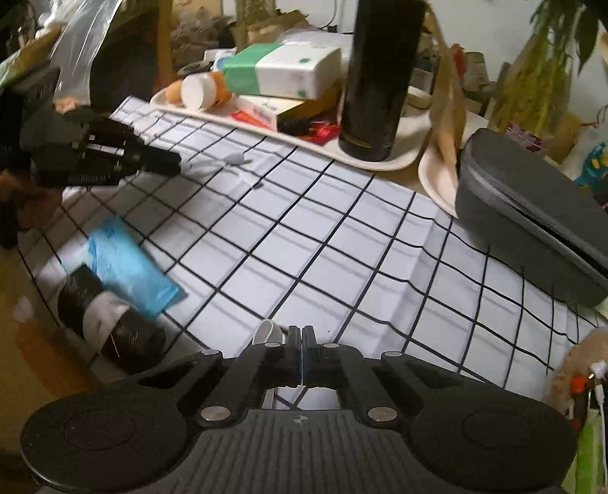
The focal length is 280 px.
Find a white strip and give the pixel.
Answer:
(266,331)

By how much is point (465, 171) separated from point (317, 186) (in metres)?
0.141

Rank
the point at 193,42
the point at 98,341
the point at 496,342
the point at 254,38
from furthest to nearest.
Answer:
the point at 193,42
the point at 254,38
the point at 496,342
the point at 98,341

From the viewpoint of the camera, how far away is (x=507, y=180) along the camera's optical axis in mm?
177

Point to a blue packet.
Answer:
(125, 262)

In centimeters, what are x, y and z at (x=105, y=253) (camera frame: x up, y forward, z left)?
(1.0, 20.8, 16.9)

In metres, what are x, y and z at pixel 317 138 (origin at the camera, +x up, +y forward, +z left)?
(0.148, 0.311, -0.020)

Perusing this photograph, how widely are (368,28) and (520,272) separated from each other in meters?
0.266

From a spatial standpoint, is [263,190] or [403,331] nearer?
[403,331]

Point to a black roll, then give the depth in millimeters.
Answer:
[106, 323], 148 millimeters

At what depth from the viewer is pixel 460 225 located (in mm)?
248

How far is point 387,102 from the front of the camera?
0.786 feet

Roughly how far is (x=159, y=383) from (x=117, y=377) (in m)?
0.146

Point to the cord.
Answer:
[236,158]

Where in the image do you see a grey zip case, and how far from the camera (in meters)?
(532,228), 0.167 meters

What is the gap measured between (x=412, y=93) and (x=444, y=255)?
1.167 feet

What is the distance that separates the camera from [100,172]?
18.6 centimetres

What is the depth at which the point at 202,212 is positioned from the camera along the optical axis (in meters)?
0.254

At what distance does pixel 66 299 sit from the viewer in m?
0.149

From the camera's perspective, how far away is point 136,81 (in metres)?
0.506

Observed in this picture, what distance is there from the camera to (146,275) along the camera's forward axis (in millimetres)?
202

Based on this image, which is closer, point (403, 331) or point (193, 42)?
point (403, 331)
